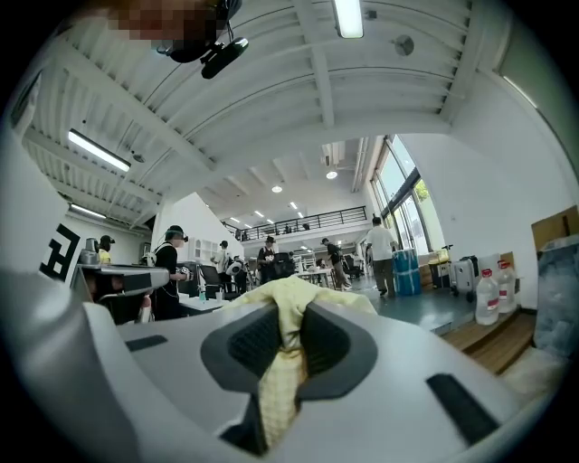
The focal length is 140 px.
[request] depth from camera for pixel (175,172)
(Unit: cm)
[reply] 198.1cm.
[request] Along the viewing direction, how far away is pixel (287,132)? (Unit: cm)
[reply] 166.7cm.
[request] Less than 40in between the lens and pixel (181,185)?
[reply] No.
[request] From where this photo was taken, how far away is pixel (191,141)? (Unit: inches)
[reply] 60.1in.
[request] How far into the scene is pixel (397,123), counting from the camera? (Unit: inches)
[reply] 50.6in.
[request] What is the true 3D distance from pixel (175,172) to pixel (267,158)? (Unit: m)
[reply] 1.863m.
